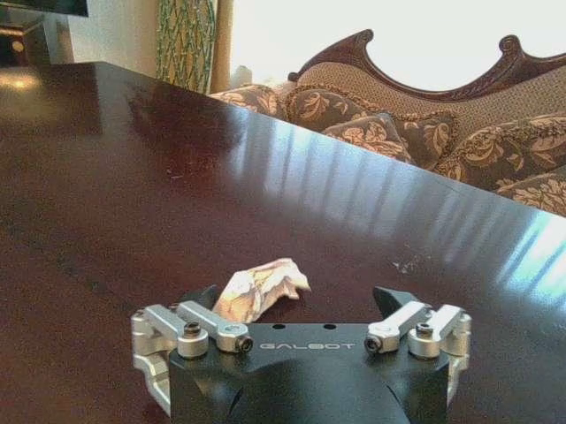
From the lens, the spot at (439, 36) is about 142.5 cm away.
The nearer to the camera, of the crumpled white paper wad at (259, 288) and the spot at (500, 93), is the crumpled white paper wad at (259, 288).
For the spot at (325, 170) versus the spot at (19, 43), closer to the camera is the spot at (325, 170).
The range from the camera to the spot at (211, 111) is 49.8 cm.
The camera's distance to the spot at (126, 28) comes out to 235.9 cm.
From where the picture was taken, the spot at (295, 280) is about 22.0 cm away.
